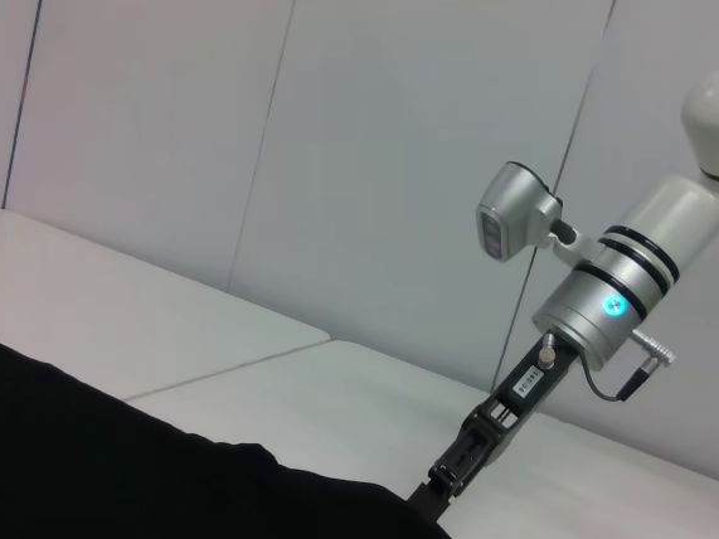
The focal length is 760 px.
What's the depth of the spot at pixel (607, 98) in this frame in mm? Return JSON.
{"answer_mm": 809}
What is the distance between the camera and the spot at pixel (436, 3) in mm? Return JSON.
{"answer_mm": 862}
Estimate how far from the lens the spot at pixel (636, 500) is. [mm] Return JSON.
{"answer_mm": 658}
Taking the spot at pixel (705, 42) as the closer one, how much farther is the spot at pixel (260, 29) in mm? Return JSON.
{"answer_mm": 162}
